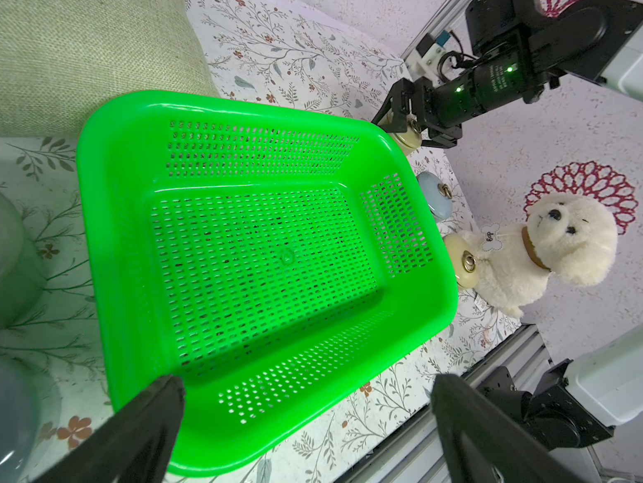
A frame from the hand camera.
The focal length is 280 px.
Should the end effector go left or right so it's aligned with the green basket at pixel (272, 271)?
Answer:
left
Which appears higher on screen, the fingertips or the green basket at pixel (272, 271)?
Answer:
the green basket at pixel (272, 271)
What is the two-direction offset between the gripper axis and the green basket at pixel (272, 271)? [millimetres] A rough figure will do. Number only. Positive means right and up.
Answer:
-54, -98
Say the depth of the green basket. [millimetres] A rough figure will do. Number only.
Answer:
326
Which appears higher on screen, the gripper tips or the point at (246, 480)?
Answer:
the gripper tips
